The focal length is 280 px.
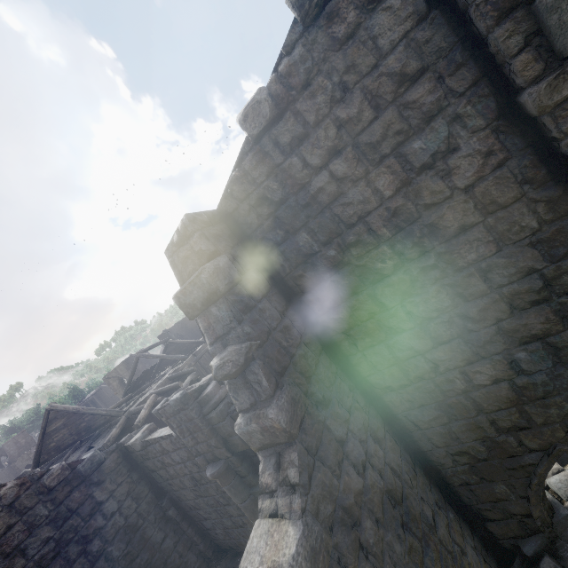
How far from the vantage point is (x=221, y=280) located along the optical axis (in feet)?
13.2

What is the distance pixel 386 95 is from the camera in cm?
357

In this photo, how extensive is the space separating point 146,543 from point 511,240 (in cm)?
1273

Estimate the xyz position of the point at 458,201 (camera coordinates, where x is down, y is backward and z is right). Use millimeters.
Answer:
(-1077, -3725, 2287)

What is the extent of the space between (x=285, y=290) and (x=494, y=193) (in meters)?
3.31

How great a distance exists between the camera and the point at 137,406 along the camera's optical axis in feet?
60.2

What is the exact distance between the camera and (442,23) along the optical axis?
124 inches

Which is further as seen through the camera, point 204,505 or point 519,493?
point 204,505

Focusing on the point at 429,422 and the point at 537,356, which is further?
the point at 429,422

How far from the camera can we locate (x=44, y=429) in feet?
62.3

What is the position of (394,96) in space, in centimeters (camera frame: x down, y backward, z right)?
(-235, -355, 138)

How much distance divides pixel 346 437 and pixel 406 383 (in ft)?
5.01

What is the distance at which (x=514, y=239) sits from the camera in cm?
366

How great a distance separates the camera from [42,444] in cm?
1922

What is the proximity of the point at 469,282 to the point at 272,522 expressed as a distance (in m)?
3.95

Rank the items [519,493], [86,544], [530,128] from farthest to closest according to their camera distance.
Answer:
[86,544] > [519,493] > [530,128]

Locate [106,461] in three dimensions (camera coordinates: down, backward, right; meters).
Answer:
(5.93, -9.47, -5.93)

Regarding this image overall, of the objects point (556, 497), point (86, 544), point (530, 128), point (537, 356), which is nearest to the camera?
point (530, 128)

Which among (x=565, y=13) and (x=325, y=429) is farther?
(x=325, y=429)

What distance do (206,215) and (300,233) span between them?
1.59 meters

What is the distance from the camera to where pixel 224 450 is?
23.4 feet

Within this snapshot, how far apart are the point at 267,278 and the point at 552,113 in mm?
4058

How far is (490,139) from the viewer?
3.38 metres
